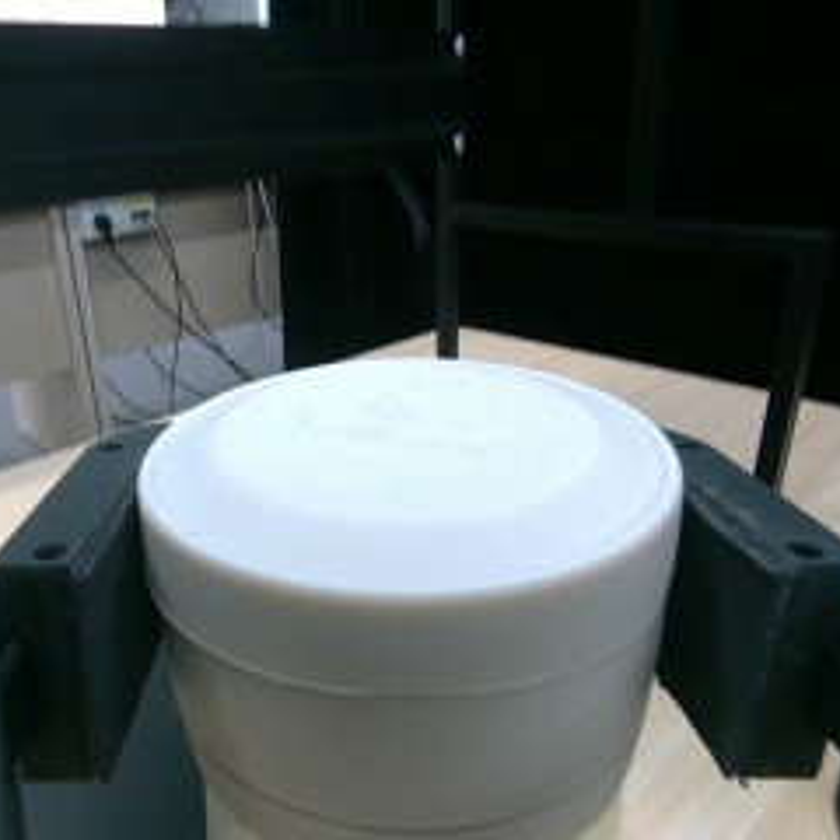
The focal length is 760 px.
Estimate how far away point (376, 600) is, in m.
0.06
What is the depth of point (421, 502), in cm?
7.4
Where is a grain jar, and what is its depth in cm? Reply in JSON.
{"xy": [407, 579], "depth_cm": 6.4}
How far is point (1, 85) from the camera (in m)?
0.24
